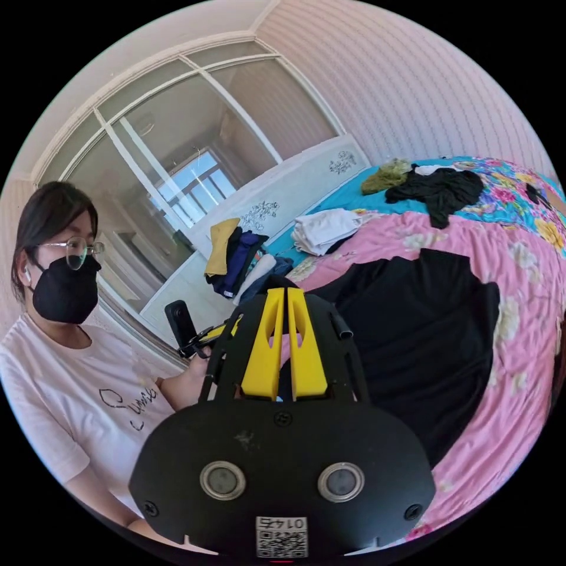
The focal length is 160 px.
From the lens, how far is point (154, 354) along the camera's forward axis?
4.289ft

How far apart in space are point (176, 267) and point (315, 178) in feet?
5.22

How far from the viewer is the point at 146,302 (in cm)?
132.8

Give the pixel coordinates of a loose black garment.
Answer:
[439,186]

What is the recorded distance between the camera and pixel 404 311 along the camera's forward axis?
1.272 feet

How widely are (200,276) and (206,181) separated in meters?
0.86

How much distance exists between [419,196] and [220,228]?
1.18 metres

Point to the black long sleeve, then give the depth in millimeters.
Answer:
(425, 330), 315 millimeters

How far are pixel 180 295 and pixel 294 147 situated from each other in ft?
6.14

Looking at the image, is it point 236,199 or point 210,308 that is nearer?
point 236,199

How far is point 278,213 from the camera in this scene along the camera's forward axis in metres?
1.36

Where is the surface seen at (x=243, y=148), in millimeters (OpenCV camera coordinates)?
(-371, -1337, 1225)

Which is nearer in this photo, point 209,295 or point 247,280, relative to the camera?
point 247,280

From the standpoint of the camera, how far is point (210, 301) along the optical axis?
1.52m

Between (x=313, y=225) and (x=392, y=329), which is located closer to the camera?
(x=392, y=329)

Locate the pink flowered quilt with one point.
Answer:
(519, 365)

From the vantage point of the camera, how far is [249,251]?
86.9 cm

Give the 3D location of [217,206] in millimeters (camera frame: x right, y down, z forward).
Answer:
(-531, -661, 1192)

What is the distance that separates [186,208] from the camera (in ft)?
3.86

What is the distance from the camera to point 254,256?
0.90 meters
